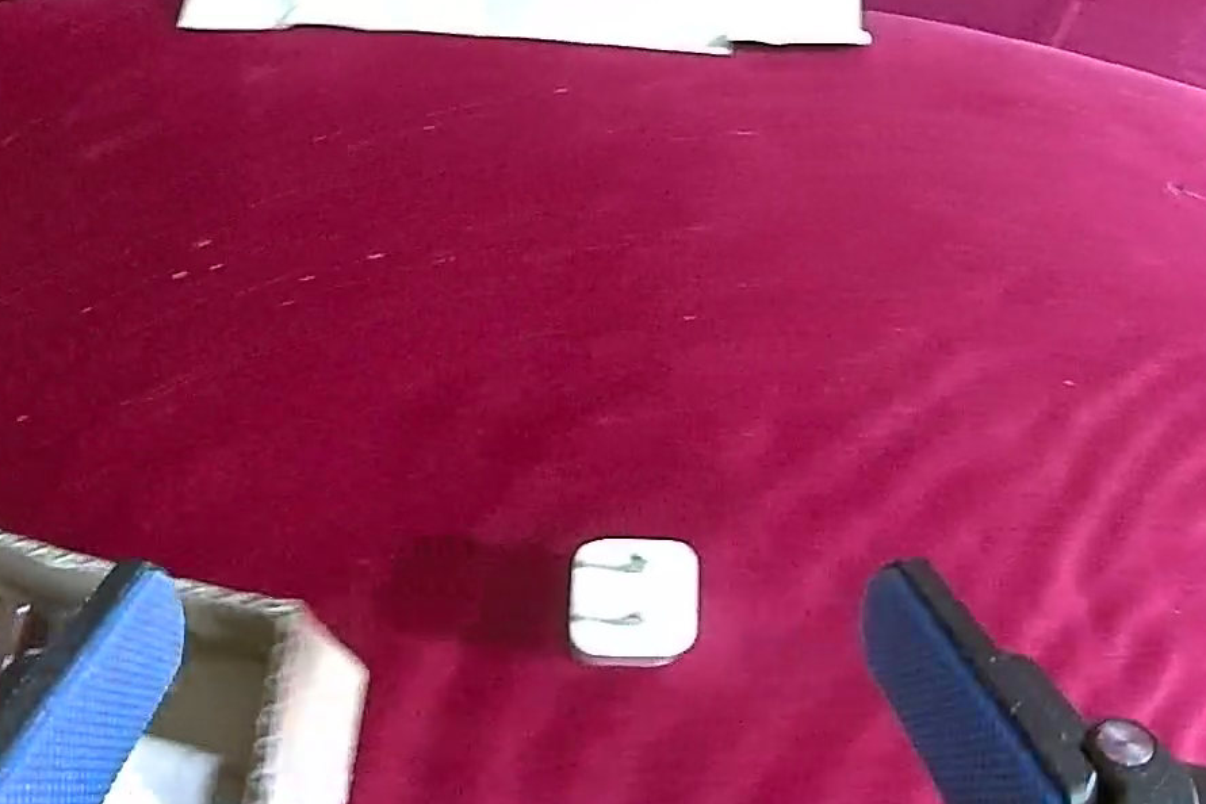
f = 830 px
Is the small white plug at pixel x=632, y=603 small enough across to fit a 5.8 centimetres opening?
a) No
b) Yes
b) Yes
Tell me the distance from the viewpoint to the box at pixel x=294, y=755.
a) 13.8 centimetres
b) 29.9 centimetres
a) 13.8 centimetres
Depth estimate for the small white plug at pixel x=632, y=603, please.
a) 18.2 centimetres
b) 8.4 centimetres
a) 18.2 centimetres
